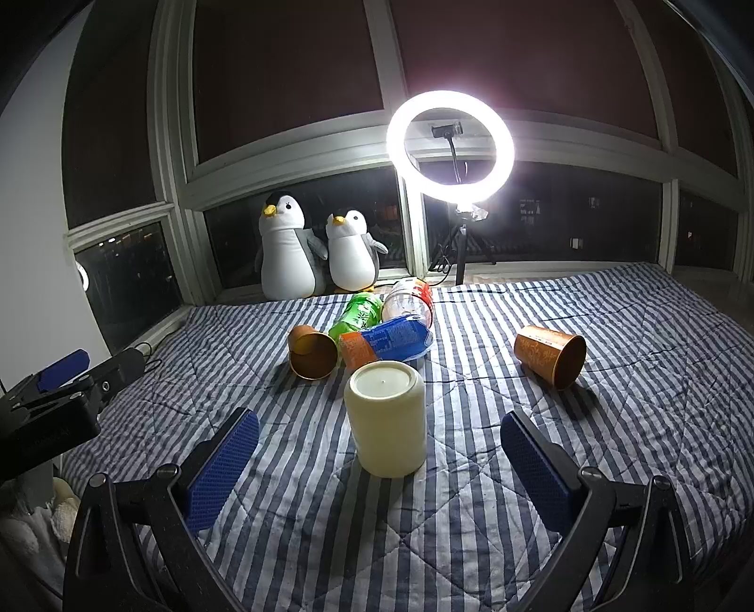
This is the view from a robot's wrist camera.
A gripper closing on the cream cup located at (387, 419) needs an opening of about 67 millimetres.
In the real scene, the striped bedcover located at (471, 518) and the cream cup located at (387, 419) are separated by 119 millimetres, point to point.
